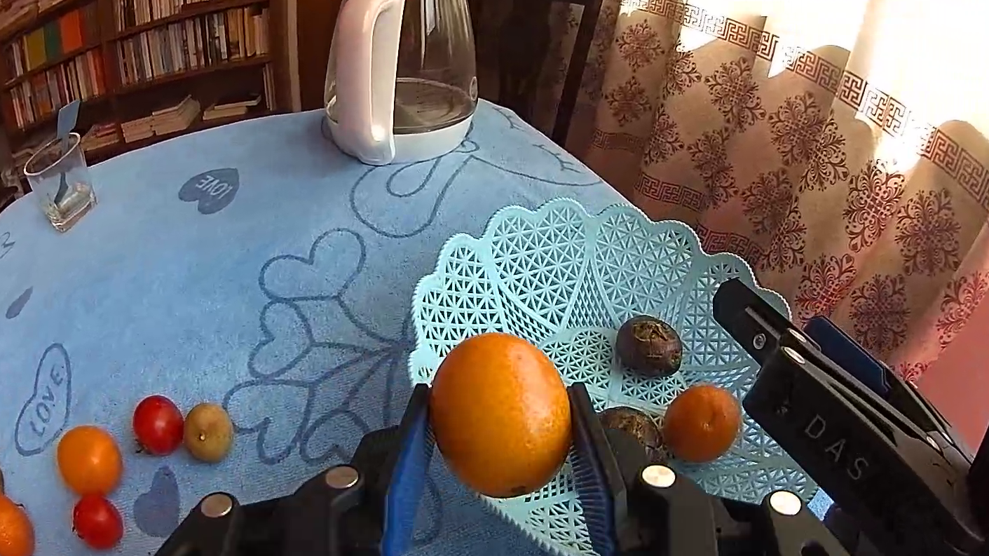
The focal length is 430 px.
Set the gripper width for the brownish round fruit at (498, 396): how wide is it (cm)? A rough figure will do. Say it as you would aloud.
Three centimetres
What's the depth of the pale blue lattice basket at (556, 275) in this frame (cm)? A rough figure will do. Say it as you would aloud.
Twenty-six centimetres
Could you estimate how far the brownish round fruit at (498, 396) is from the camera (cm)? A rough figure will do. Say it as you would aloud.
Ten centimetres
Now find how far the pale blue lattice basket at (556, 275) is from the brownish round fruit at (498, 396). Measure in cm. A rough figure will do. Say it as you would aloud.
Seventeen centimetres
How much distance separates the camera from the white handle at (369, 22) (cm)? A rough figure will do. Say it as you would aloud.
Twenty-five centimetres
